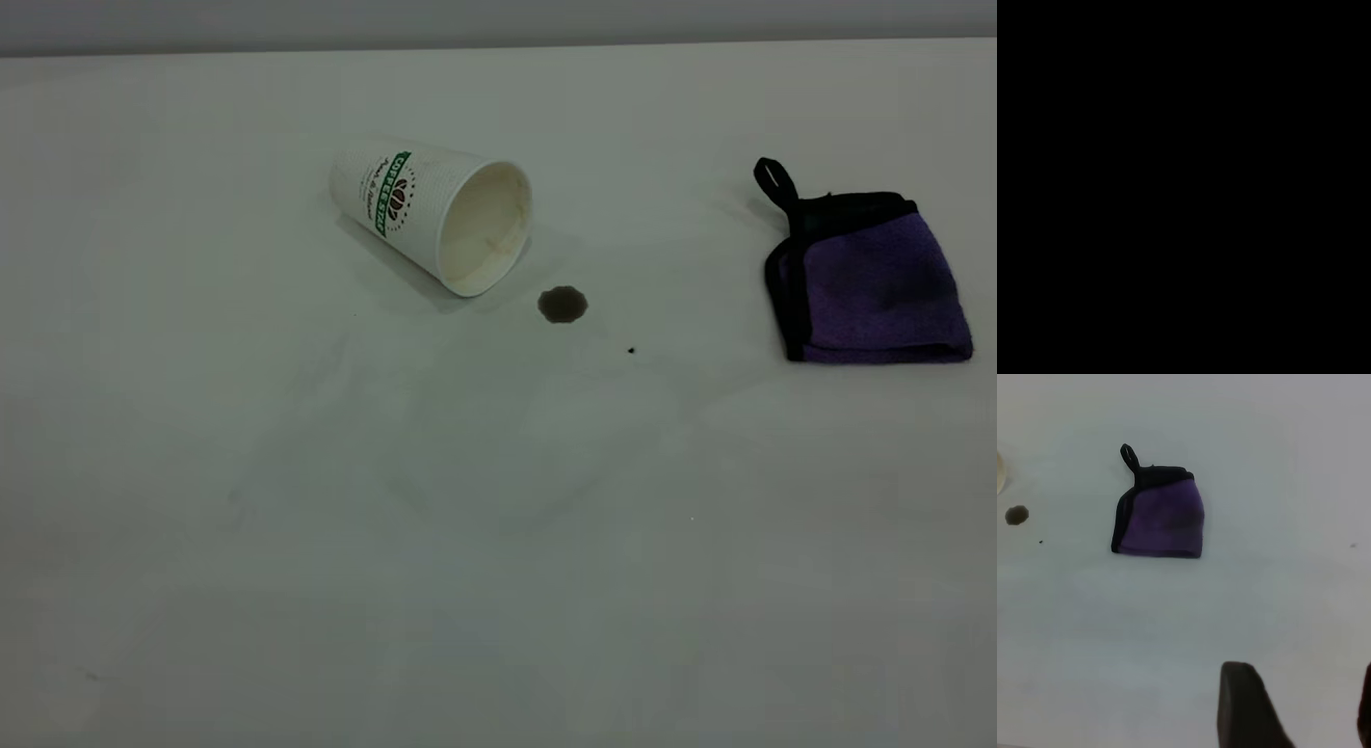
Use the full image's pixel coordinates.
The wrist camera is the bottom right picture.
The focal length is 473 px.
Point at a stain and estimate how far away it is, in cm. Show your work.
Position in the image: (1016, 515)
Opposite edges: (1005, 515), (1028, 515)
Size in the image = 1028 - 1005 = 23 px
True size ≈ 3.1 cm
Distance = focal length * true size / size in the image = 473 * 3.1 / 23 = 63.8 cm
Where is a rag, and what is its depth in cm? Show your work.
Position in the image: (1162, 518)
Opposite edges: (1120, 499), (1203, 507)
Size in the image = sqrt((1203 - 1120)^2 + (507 - 499)^2) = 83 px
True size ≈ 10.2 cm
Distance = focal length * true size / size in the image = 473 * 10.2 / 83 = 58.1 cm
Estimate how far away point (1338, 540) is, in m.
0.549
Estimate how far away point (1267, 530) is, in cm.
56.6
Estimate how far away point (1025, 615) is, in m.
0.537
